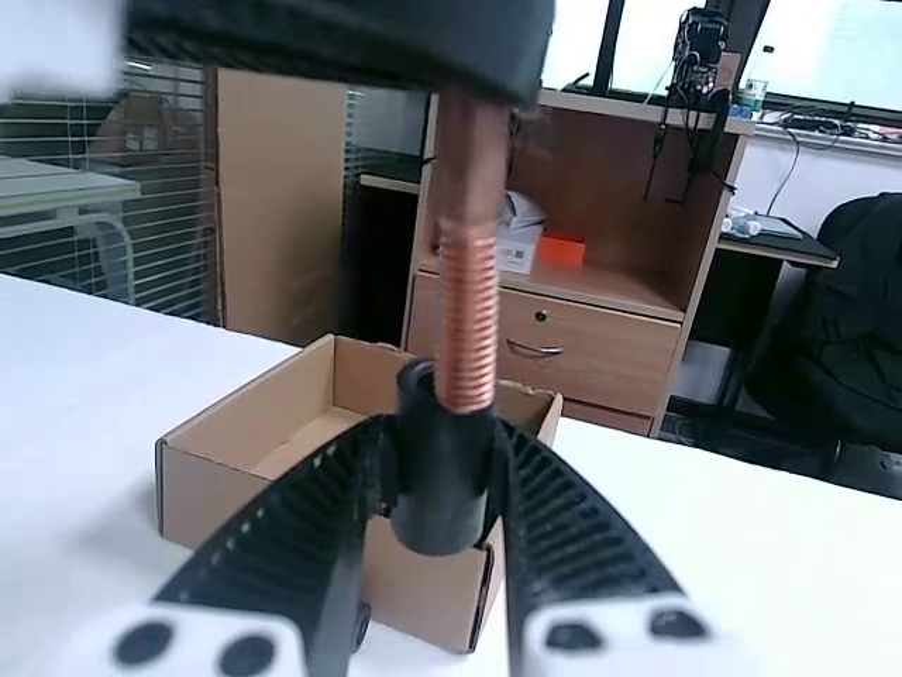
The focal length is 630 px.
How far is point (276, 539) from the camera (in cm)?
9.3
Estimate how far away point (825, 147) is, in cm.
185.1
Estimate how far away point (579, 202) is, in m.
1.435
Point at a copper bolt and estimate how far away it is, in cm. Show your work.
Position in the image: (471, 134)
Opposite edges: (457, 412), (474, 99)
Apparent size = √((474 − 457)² + (412 − 99)²) = 313 px
Real size ≈ 5.6 cm
Depth = focal length × real size ÷ apparent size = 630 × 5.6 ÷ 313 = 11.3 cm
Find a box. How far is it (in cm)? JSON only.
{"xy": [330, 401], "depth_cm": 41.3}
